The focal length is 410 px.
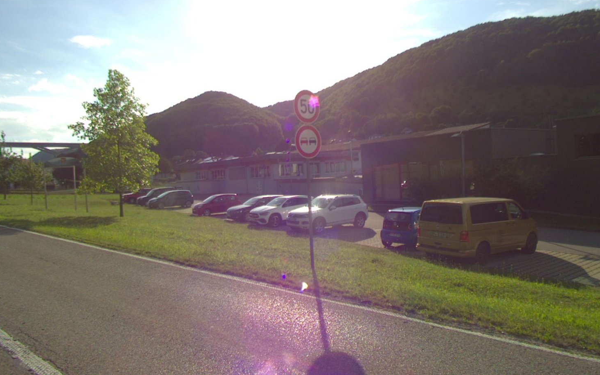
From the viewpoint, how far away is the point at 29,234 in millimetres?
11214

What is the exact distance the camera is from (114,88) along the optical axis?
21.9 m

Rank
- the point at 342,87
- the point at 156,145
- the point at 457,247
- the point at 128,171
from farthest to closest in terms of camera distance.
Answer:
the point at 156,145 → the point at 128,171 → the point at 457,247 → the point at 342,87

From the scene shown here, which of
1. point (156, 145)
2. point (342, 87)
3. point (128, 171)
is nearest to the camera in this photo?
point (342, 87)

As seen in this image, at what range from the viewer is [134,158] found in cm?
2217

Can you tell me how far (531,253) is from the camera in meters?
14.2

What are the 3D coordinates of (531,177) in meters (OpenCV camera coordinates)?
(12.25, -0.53, 22.21)

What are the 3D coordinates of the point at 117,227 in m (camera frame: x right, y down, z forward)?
(-7.02, 1.51, 15.44)

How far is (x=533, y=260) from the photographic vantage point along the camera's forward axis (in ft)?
43.7

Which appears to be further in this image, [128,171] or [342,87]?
[128,171]

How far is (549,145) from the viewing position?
3008cm

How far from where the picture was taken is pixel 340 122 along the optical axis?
7.29 metres

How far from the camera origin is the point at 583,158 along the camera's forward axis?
71.3ft

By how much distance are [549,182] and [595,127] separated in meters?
3.34

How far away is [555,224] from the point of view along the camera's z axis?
66.6 feet

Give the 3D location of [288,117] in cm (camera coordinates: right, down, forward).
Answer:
(-21, -121, 729)

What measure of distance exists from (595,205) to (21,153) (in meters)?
50.0

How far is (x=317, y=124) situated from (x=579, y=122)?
65.9 ft

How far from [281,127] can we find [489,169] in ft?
63.3

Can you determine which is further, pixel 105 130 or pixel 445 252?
pixel 105 130

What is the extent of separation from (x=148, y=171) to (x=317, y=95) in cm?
1717

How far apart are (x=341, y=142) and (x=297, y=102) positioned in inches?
40.5

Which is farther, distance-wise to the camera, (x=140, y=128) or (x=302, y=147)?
(x=140, y=128)
